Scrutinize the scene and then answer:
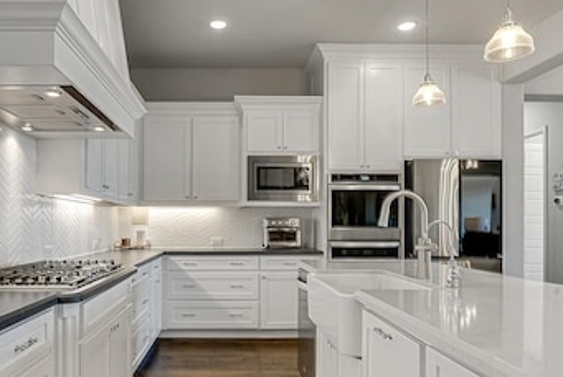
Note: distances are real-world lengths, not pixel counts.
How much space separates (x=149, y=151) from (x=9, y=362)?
12.0ft

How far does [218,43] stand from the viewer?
4583 mm

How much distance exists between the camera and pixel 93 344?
6.41 feet

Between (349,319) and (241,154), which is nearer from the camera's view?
(349,319)

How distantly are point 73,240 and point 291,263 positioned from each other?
2.15m

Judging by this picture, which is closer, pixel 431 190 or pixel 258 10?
pixel 258 10

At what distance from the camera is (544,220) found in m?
6.66

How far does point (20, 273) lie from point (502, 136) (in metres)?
4.57

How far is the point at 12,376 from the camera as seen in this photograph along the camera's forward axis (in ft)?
4.31

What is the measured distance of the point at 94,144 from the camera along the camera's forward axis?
311 cm

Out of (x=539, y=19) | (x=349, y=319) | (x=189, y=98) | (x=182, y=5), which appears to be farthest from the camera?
(x=189, y=98)

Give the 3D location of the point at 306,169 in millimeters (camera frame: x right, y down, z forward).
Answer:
(230, -191, 4864)

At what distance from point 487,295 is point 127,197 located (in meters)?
3.31

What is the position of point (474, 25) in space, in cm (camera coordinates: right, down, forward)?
(172, -147, 445)

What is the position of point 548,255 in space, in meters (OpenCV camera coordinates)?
(3.50, 0.91, 6.48)

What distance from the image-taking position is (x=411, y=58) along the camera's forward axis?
4843 mm

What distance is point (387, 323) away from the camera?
63.5 inches

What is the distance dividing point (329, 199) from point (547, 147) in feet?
12.2

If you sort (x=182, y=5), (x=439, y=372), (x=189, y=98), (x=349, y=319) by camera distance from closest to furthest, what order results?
(x=439, y=372)
(x=349, y=319)
(x=182, y=5)
(x=189, y=98)

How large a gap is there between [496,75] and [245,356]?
3725mm

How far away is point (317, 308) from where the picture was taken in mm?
2321

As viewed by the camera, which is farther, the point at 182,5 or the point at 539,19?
the point at 539,19

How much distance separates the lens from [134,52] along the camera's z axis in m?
4.69
